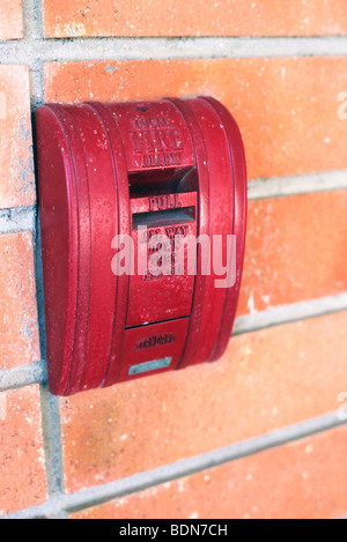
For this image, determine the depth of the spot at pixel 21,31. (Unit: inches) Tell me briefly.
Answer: 17.1 inches or so.
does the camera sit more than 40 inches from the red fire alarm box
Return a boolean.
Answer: False
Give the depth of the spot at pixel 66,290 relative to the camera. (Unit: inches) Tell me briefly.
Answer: Maybe 16.8 inches.
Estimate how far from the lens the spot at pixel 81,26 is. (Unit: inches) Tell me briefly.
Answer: Close to 17.7 inches.
